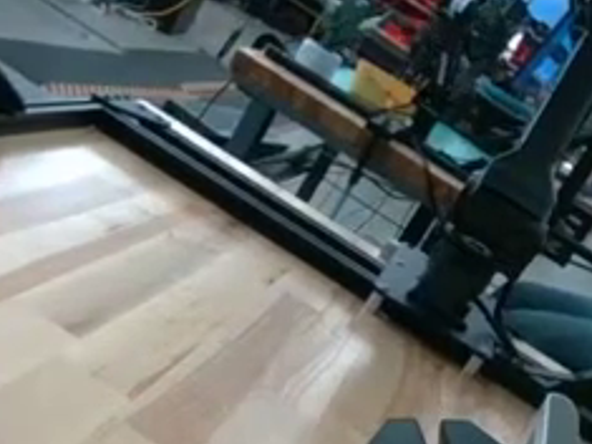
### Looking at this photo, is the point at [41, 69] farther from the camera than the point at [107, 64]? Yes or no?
no

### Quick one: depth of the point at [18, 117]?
About 66.7 cm from the camera.

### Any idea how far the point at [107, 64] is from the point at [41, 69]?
Straight line: 70.6 cm.

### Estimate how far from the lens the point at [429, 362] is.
About 70.3 cm from the camera.

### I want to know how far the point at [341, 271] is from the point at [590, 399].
Best guess: 26.0 cm.

